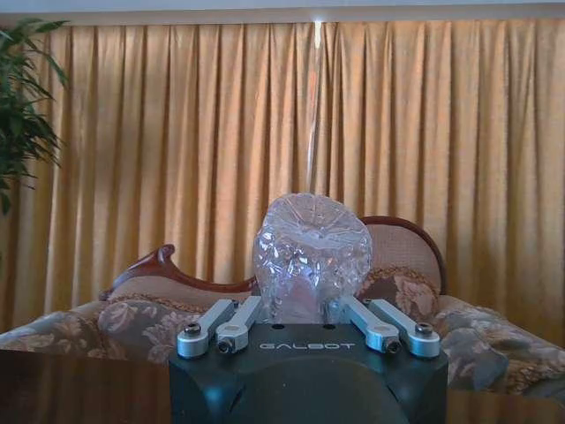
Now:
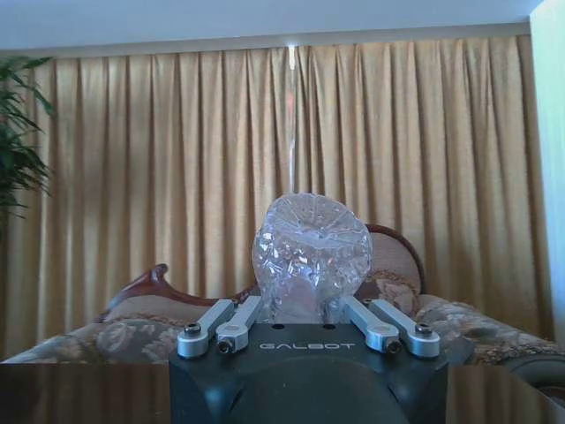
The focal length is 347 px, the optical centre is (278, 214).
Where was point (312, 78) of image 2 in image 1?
[338, 57]
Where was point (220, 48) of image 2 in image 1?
[242, 20]
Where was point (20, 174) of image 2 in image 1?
[31, 143]
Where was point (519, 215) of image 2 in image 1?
[553, 217]
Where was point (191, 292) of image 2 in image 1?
[198, 276]
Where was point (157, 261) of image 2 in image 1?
[166, 241]
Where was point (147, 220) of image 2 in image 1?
[158, 198]
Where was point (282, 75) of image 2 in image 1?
[306, 53]
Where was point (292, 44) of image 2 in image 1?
[319, 20]
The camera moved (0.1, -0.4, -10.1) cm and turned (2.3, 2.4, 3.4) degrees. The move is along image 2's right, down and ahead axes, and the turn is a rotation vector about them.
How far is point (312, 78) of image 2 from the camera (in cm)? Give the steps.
In image 1: (338, 57)
Lens distortion: small
With the camera's turn undone = (338, 57) rotated by (-2.3, -2.4, -3.4) degrees = (313, 72)
Shift in y = 72 - 78 = -6 px, too small to triangulate
Depth by eye: about 240.7 cm
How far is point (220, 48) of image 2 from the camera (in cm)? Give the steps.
In image 1: (242, 20)
Lens distortion: small
With the camera's turn undone = (242, 20) rotated by (-2.3, -2.4, -3.4) degrees = (217, 40)
Shift in y = 40 - 48 = -8 px, too small to triangulate
Depth by eye: about 239.4 cm
